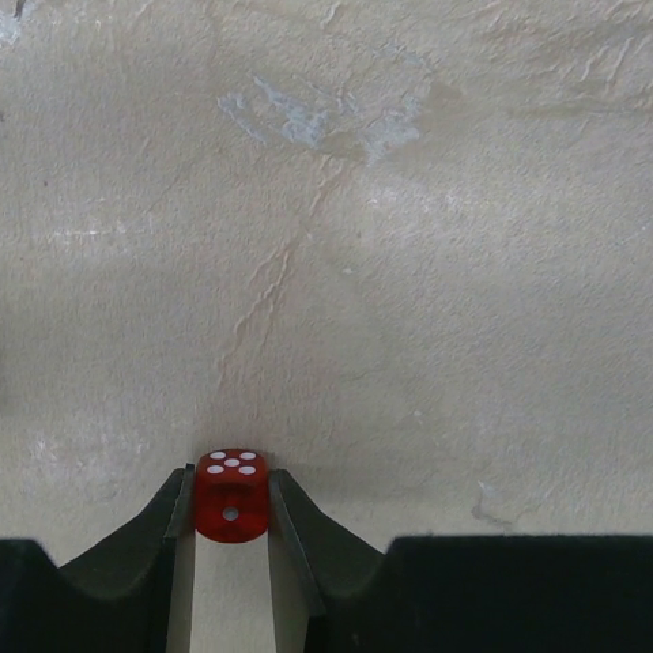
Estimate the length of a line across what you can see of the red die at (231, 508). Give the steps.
True span ≈ 2.3 cm
Endpoints: (231, 449), (231, 542)
Span in the image = 542 − 449 = 93 px
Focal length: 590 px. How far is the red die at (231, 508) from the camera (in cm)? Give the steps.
Depth = focal length × true span / span in the image = 590 × 2.3 / 93 = 14.6 cm
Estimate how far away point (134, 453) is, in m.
0.16
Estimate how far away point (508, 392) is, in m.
0.15
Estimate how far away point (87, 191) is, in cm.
14.3
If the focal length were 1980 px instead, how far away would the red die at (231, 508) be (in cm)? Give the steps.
Depth = focal length × true span / span in the image = 1980 × 2.3 / 93 = 49.0 cm
